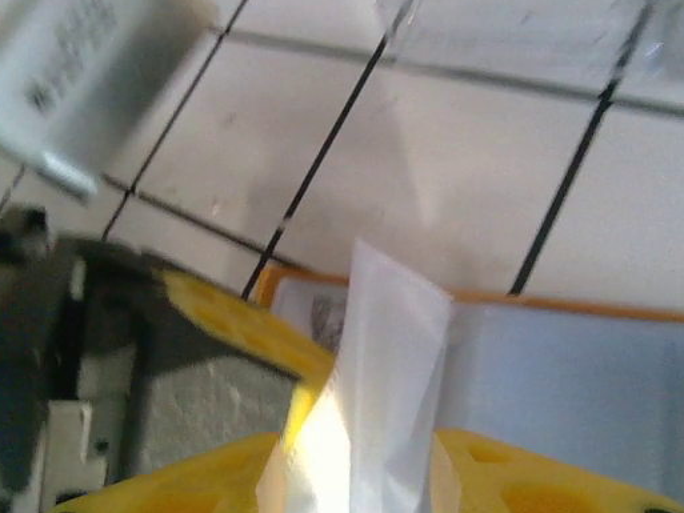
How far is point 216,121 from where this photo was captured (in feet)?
0.87

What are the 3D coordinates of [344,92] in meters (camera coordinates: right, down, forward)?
(0.001, -0.073, 0.237)

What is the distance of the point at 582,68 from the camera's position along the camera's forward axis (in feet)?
0.63

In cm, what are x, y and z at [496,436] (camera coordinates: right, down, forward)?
(4.6, 5.3, 15.4)

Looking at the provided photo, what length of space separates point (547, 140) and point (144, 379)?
15.6 cm

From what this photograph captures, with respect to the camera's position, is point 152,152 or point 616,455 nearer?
point 616,455

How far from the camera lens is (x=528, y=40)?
20.5 cm

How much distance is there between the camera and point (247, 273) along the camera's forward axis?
22.3 cm

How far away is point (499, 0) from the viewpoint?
8.54 inches

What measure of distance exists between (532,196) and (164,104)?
203 mm

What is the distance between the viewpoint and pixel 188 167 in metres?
0.26

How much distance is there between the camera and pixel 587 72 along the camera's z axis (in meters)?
0.19

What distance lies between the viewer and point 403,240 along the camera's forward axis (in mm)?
198

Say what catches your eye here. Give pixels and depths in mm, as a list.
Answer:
- holder [584,355]: 155 mm

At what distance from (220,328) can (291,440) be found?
0.100 ft

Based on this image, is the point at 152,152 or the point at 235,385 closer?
the point at 235,385

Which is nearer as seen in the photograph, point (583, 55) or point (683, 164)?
point (683, 164)

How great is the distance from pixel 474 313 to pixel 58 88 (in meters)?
0.14
